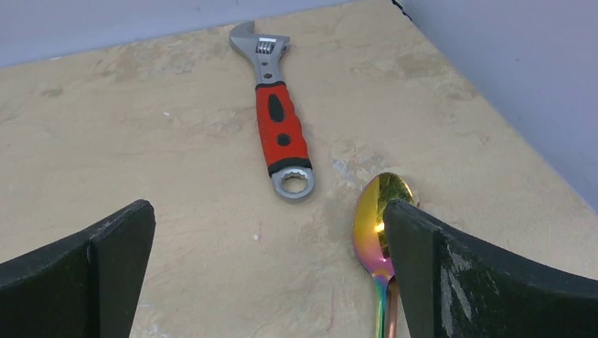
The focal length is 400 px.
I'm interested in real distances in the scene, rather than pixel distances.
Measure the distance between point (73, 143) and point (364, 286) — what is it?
0.911 ft

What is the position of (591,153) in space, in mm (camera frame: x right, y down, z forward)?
(222, -12, 315)

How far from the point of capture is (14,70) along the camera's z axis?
1.383 feet

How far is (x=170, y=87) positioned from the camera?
394 millimetres

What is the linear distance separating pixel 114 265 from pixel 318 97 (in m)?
0.294

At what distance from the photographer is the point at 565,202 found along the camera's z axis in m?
0.298

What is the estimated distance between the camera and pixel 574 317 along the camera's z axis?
0.195ft

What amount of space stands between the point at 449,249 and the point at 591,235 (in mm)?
242

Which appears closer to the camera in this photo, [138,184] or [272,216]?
[272,216]

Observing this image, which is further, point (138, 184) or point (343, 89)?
point (343, 89)

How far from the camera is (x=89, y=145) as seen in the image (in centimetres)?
34.2

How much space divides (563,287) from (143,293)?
24.2 centimetres

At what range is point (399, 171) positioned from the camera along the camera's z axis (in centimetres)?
31.8

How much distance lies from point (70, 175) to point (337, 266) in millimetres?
231

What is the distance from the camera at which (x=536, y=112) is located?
358 millimetres

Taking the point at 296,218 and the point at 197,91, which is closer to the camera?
the point at 296,218

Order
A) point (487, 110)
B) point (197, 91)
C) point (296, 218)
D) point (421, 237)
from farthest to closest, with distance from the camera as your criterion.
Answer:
point (197, 91), point (487, 110), point (296, 218), point (421, 237)

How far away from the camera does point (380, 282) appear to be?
25.1 cm

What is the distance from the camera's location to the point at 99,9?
17.51 inches

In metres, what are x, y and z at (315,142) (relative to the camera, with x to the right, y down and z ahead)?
(0.013, -0.023, 0.339)

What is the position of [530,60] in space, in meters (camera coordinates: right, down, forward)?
(0.200, -0.094, 0.354)

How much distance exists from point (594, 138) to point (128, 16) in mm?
480

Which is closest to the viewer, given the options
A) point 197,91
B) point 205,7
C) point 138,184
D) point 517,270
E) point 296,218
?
point 517,270
